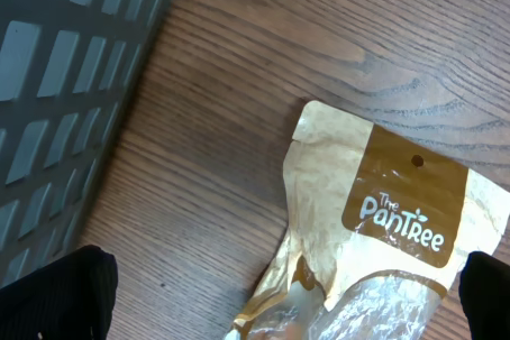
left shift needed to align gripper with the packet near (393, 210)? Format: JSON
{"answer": false}
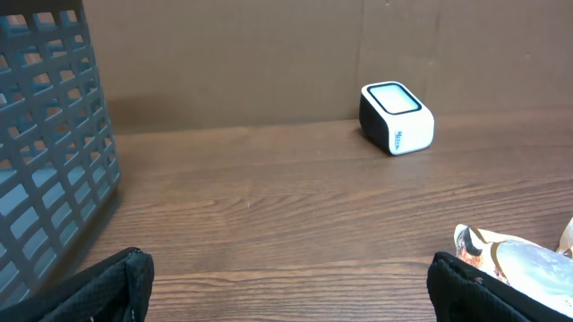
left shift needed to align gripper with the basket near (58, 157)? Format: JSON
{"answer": true}
